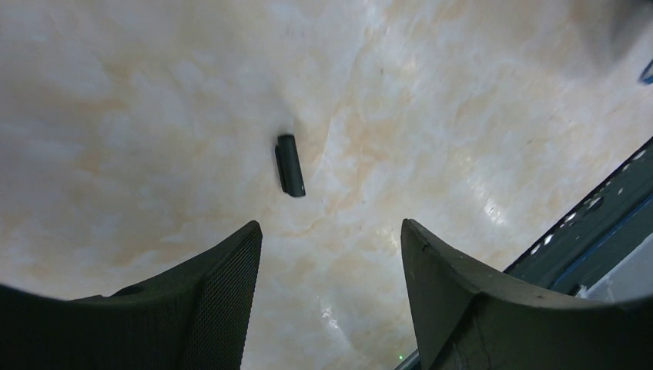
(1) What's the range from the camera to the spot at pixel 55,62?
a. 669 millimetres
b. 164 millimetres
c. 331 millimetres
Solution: b
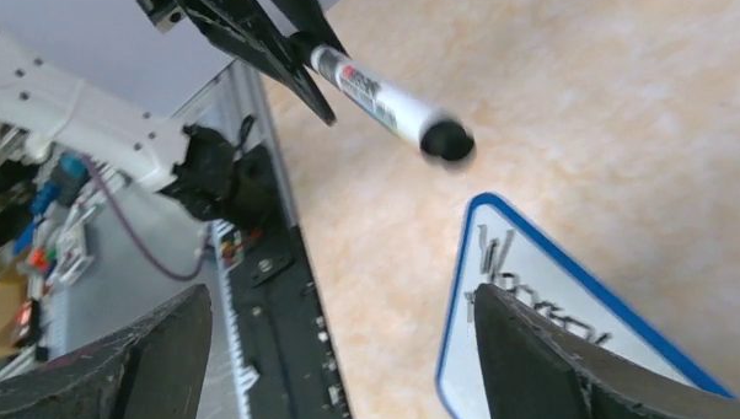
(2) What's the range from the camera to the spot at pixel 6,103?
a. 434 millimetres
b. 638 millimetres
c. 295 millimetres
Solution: a
